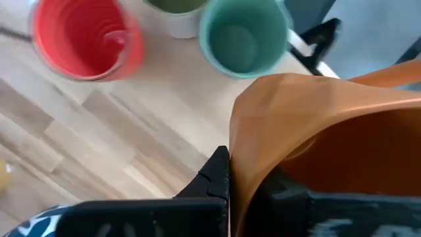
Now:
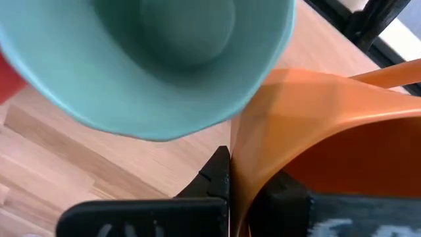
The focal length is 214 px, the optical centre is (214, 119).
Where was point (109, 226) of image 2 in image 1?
on the gripper
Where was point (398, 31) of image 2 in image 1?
[327, 70]
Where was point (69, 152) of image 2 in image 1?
[124, 129]
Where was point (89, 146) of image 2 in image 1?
[140, 125]
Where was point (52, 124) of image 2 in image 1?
[119, 107]
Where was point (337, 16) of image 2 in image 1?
[299, 58]
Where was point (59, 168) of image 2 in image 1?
[111, 142]
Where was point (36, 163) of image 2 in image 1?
[94, 137]
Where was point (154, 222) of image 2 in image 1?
on the gripper
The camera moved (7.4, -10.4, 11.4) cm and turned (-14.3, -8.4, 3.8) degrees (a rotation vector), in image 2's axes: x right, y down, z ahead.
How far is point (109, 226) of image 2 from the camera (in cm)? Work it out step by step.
Match in image 1: it moves with the camera, so can't triangulate
Depth by eye: about 3.5 cm
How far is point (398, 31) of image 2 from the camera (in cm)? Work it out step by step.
Match in image 1: (327, 70)
Lens distortion: small
Without the rotation = (327, 70) rotated by (14.3, 8.4, -3.8) degrees = (380, -10)
Shift in y = -10 - 31 = -41 px
Pixels from centre = -10 - 119 = -129 px
Depth = (focal length * move down - pixels from centre * move ahead) / shift = (214 * (-10.4) - (-129) * 11.4) / (-41) = (-2225.6 - (-1470.6)) / (-41) = -755 / (-41) = 18.4 cm
